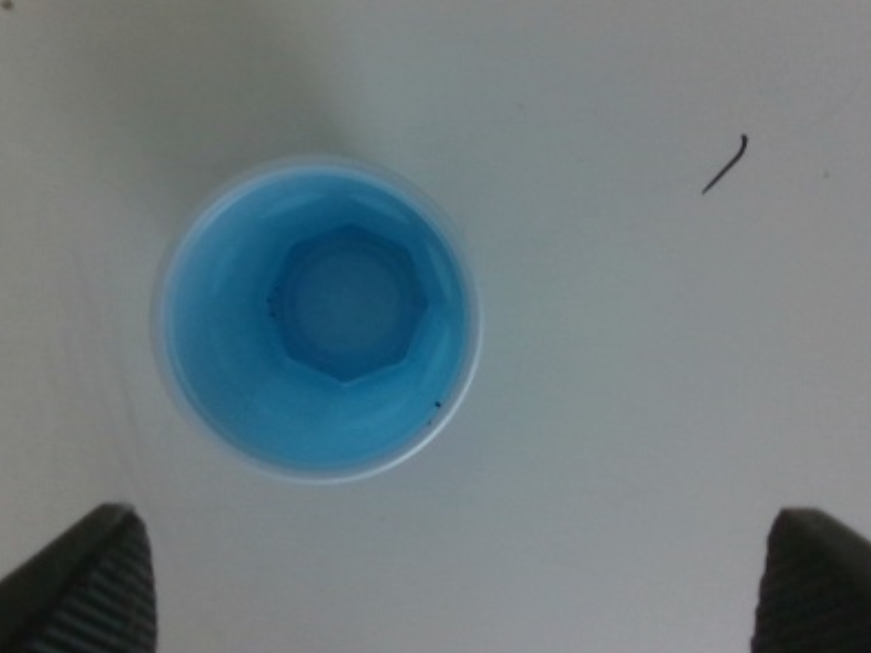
Compared with the fingertips, the cup near (318, 320) sits off to the side by 33 mm left.
To be level with the cup near (318, 320), the gripper must still advance 181 mm.
